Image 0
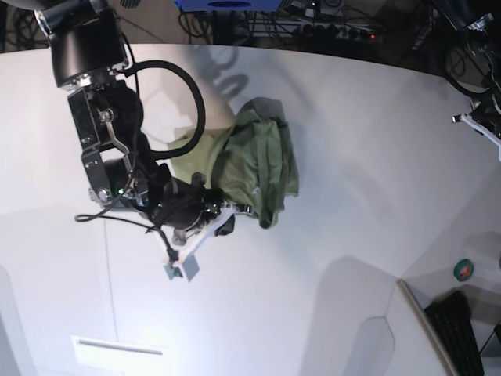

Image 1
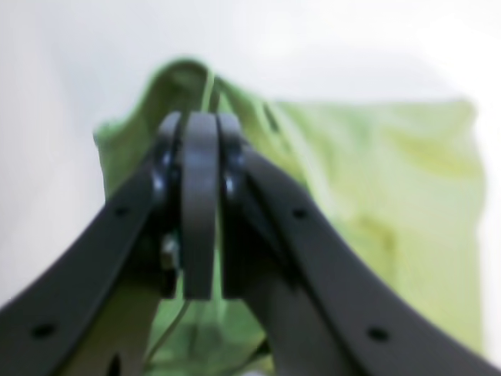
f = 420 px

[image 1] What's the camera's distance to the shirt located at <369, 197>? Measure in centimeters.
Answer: 23.1cm
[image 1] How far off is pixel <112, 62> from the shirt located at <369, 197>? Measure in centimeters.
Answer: 21.2cm
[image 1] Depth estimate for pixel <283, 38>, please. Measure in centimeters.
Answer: 26.3cm
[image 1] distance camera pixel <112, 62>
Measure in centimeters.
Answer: 31.2cm
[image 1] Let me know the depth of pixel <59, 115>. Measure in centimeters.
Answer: 33.5cm
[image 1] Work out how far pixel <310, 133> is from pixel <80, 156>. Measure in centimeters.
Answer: 19.0cm
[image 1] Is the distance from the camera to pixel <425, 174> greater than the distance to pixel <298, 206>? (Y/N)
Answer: Y
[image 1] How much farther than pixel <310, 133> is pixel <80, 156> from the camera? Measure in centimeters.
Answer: 8.4cm
